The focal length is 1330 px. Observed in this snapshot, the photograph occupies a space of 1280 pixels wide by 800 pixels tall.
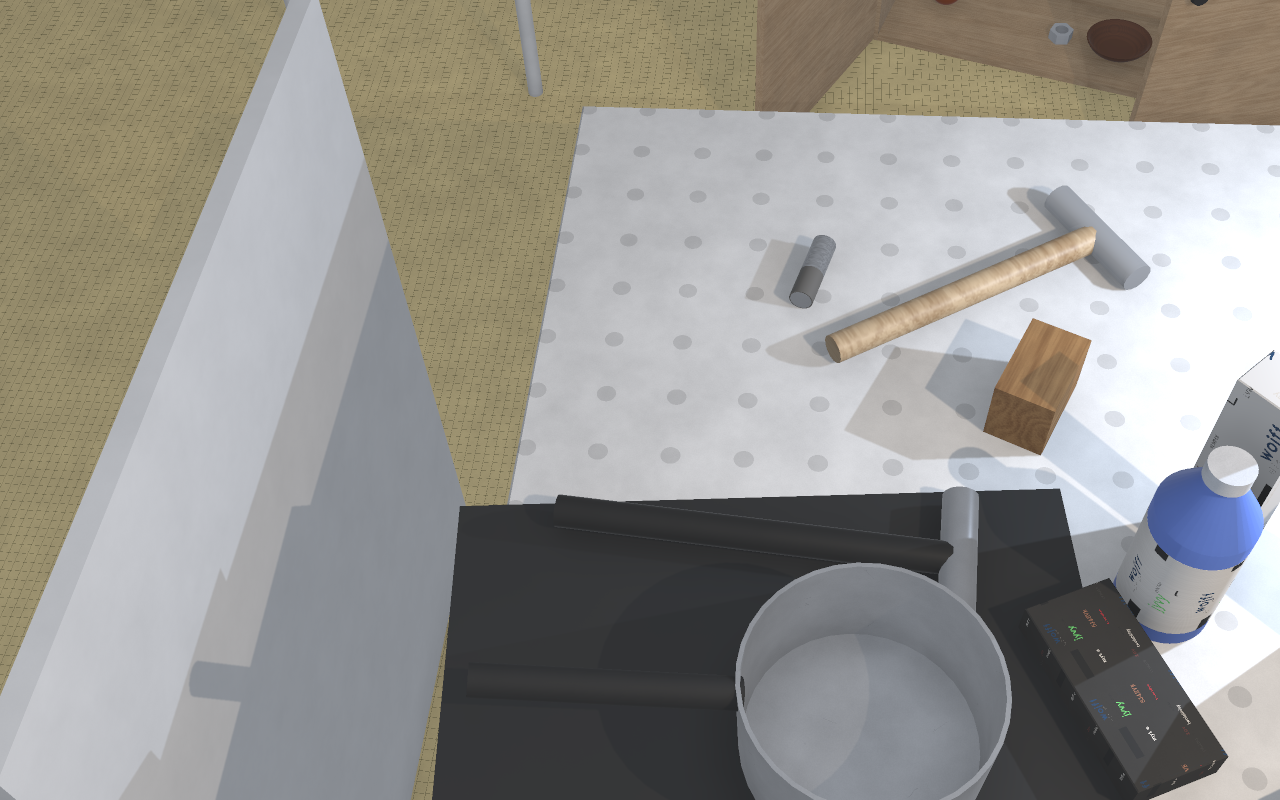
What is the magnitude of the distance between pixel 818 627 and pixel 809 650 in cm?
2.0

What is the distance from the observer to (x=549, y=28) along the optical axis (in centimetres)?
268.3

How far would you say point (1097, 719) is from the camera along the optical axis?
874 mm

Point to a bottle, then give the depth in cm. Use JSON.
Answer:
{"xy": [1191, 545], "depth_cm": 84.2}

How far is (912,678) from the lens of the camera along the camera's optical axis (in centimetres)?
92.4

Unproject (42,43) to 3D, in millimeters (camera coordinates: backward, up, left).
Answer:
(-2741, 734, 1231)

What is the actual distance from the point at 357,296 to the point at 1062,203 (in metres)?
0.717

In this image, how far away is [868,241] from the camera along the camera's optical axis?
1.182m

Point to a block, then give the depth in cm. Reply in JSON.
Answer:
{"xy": [1036, 386], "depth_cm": 100.5}

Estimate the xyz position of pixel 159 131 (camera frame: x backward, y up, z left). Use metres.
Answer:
(-2.556, 0.516, 0.923)

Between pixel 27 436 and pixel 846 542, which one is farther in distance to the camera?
pixel 27 436

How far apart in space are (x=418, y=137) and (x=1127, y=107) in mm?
1319

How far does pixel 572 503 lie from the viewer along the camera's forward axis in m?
1.000

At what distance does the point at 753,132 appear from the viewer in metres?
1.275

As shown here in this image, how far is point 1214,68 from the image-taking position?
2.142 metres

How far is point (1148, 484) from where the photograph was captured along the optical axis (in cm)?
101.5

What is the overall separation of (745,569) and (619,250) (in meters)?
0.344

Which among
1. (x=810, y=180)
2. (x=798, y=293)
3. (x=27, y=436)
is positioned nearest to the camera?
(x=798, y=293)
